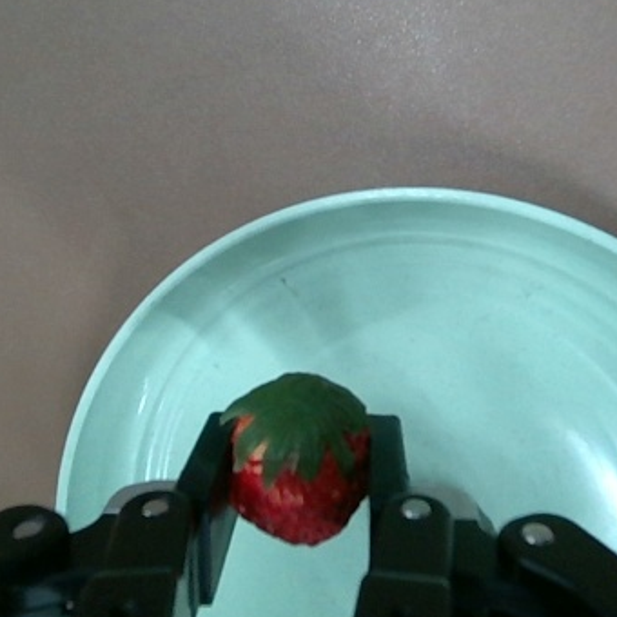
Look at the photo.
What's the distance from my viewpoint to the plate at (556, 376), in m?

0.187

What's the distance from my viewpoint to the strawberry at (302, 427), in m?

0.140

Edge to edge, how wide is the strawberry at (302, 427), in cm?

2.7

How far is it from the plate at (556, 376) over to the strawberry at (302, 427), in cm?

8.0

